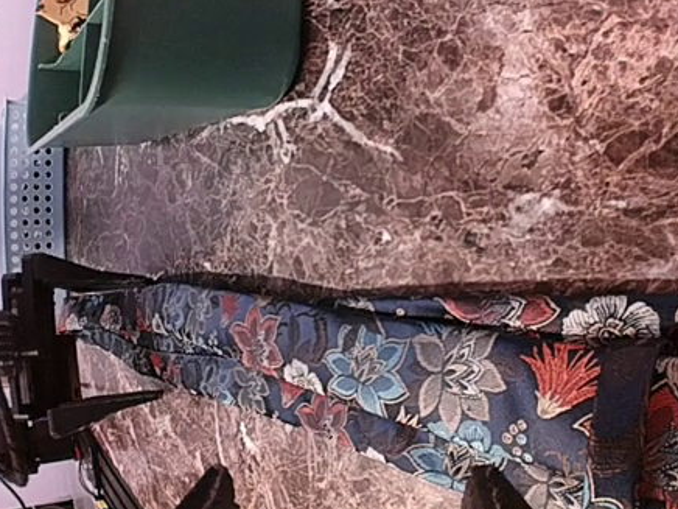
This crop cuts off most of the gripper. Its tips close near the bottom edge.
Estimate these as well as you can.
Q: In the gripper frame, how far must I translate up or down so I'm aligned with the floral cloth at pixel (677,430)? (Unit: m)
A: Up: 0.008 m.
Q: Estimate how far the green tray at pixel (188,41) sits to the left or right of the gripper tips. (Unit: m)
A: Left: 0.055 m.
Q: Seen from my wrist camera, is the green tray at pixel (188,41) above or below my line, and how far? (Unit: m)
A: Up: 0.070 m.
